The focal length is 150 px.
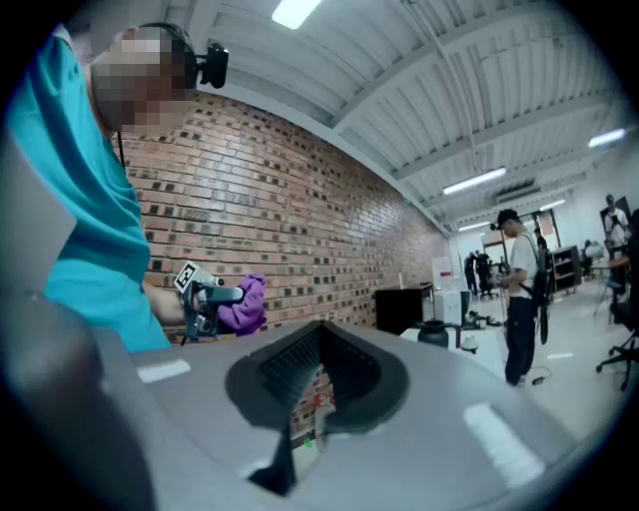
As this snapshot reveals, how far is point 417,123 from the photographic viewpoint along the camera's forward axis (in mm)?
1354

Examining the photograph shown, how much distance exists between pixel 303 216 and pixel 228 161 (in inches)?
21.81

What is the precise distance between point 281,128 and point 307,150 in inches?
10.65

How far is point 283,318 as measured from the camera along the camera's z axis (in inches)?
29.34

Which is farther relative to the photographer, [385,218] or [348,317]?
[385,218]

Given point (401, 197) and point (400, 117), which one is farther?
point (401, 197)

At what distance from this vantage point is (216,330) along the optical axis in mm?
237

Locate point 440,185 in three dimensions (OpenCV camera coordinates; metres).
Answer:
(2.561, -1.358, 2.570)

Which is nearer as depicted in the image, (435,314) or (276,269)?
(276,269)

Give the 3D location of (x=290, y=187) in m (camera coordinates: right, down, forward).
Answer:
(-0.195, -0.400, 0.928)

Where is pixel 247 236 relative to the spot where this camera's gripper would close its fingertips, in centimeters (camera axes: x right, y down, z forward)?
(-36.2, -11.8, 61.1)

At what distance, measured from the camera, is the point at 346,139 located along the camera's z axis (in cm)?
169.4

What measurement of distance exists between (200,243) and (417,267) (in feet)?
8.318

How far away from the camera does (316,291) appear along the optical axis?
903mm

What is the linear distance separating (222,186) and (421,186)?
344.6 centimetres

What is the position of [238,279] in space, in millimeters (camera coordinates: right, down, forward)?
(-386, 146, 652)

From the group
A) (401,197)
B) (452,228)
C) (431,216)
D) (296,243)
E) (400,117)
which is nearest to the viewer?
(296,243)

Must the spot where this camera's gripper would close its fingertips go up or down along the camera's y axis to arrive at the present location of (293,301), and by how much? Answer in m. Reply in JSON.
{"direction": "down", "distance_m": 0.239}

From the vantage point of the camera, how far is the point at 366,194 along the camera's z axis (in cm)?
149.2

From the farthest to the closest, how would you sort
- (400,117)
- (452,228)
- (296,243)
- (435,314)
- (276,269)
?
1. (452,228)
2. (435,314)
3. (400,117)
4. (296,243)
5. (276,269)

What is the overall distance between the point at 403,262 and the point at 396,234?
14.76 inches

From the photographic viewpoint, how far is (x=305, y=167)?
3.408 feet

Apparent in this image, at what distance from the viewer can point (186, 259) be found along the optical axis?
1.731 feet

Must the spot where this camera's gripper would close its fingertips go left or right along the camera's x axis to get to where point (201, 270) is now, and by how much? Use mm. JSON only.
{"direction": "left", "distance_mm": 240}

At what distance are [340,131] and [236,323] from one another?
186.3cm

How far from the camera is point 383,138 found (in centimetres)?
166.2

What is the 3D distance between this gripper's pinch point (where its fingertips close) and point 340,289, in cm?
96.2
